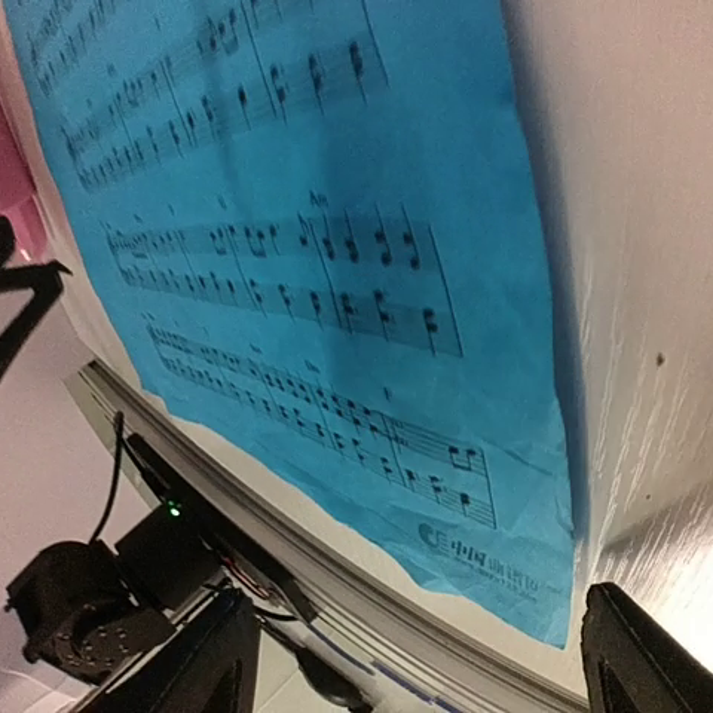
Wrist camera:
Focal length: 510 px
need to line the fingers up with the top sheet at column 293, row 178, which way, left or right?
left
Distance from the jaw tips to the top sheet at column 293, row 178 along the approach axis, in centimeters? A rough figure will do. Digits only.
3
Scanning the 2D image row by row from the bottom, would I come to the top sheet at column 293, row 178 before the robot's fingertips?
no
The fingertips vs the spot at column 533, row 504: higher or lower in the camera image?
lower
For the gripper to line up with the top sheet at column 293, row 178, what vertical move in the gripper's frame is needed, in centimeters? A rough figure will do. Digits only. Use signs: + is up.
+8
